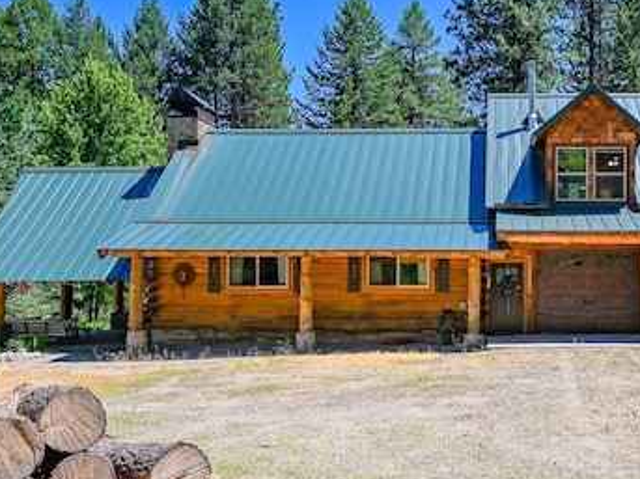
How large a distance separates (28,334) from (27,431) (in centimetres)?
1564

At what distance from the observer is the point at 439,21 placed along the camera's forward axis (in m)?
38.8

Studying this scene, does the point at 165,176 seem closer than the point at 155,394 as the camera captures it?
No

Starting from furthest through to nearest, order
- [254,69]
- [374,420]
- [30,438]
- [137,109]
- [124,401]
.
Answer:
[254,69] → [137,109] → [124,401] → [374,420] → [30,438]

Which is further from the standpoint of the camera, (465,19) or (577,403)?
(465,19)

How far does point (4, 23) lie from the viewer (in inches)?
1683

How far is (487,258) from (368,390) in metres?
6.47

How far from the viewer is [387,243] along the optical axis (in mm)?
16760

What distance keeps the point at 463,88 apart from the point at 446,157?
17473 mm

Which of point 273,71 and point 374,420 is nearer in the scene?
point 374,420

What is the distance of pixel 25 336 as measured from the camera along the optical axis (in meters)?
19.7

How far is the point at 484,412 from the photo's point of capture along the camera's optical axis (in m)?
9.66

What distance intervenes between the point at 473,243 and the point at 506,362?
3.34 m

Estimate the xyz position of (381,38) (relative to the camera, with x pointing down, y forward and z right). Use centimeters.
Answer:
(-1093, 3998, 338)

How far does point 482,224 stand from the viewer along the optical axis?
1773 cm

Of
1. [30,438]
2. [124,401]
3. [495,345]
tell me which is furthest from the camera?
[495,345]

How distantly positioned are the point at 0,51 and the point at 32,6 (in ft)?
11.5

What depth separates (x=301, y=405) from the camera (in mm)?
10771

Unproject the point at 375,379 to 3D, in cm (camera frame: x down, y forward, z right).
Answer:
(245, 1297, 100)

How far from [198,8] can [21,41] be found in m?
10.3

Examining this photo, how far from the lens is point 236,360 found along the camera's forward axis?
15746 millimetres

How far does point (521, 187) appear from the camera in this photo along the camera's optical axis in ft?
59.7

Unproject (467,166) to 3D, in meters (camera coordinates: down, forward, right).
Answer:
(-1.98, 19.91, 4.02)
